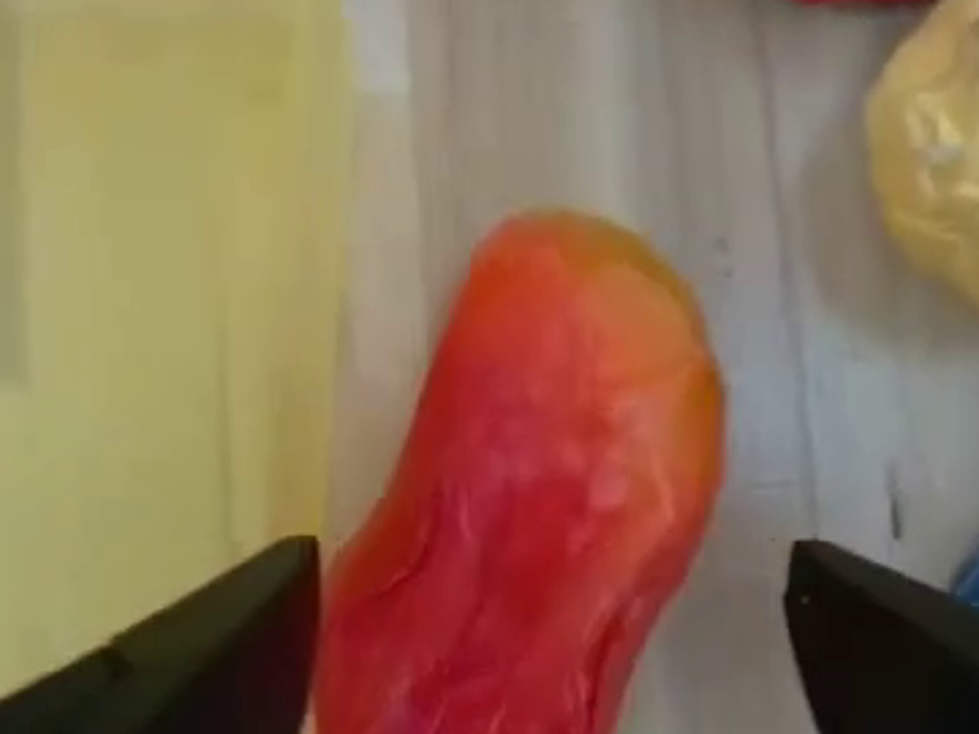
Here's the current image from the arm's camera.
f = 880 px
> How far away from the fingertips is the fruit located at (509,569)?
2.0 cm
